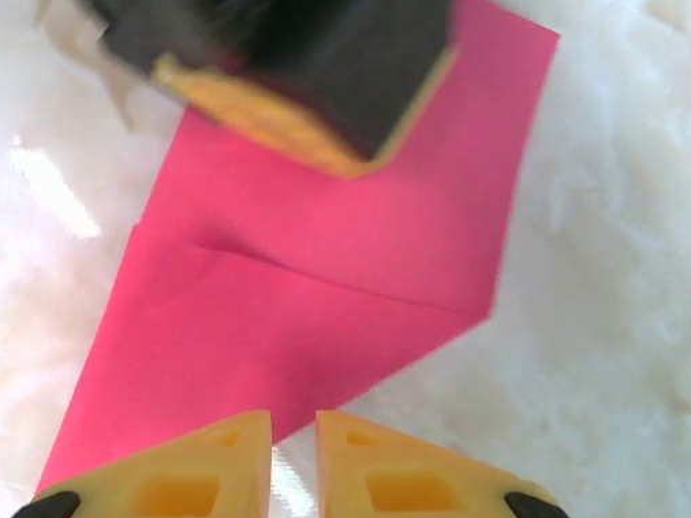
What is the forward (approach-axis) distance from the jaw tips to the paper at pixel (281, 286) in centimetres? 6.0 centimeters from the fingertips.
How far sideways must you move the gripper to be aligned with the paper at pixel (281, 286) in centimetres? Probably 0.3 centimeters to the left.
